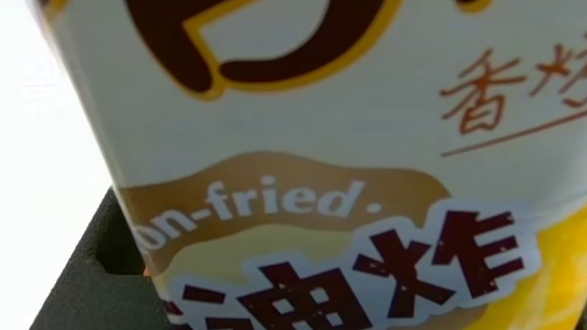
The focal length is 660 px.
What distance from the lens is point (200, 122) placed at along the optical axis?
0.050 meters

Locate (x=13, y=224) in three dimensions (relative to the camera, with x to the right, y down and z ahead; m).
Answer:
(-0.163, 0.034, 0.388)

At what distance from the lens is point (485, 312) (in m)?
0.068

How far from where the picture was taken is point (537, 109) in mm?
51

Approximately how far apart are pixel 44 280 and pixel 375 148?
1.166ft

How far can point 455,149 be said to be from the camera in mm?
53

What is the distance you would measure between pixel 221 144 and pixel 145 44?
0.034 ft

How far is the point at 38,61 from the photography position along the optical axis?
383mm

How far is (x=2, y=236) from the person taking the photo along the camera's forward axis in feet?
1.266

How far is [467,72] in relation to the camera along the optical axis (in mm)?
48

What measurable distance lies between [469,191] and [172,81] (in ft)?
0.087

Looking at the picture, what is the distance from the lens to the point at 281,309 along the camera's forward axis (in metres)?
0.066

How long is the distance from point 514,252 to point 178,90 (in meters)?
0.035

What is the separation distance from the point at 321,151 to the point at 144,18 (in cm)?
1.7

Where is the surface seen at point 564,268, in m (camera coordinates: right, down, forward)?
(0.026, 0.010, 0.064)

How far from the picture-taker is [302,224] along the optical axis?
5.8 cm

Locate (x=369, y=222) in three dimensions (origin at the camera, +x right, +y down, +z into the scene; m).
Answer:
(0.007, 0.005, 0.058)
